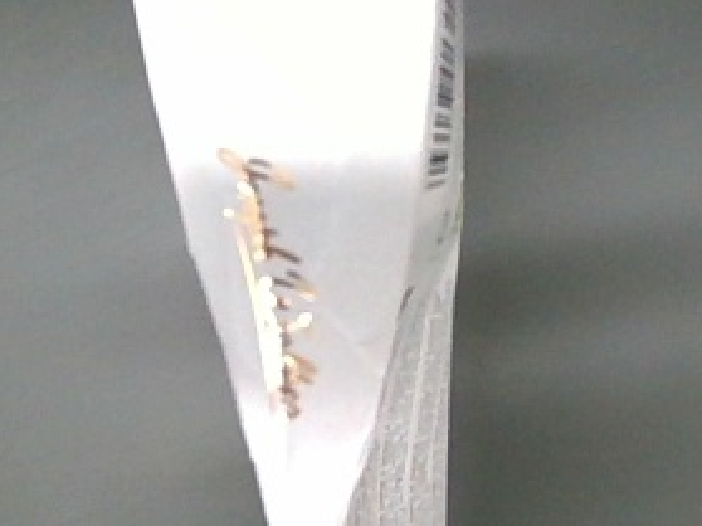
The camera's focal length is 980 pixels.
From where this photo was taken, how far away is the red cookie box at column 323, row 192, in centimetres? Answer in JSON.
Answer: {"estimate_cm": 13.4}
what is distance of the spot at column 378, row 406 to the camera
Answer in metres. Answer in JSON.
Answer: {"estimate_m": 0.137}
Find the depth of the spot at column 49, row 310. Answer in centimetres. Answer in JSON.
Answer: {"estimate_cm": 36.4}
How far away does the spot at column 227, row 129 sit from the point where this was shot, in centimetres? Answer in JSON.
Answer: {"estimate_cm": 13.4}
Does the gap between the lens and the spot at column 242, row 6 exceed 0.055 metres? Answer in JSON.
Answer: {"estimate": true}
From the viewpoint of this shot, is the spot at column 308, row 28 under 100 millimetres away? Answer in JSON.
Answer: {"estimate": false}
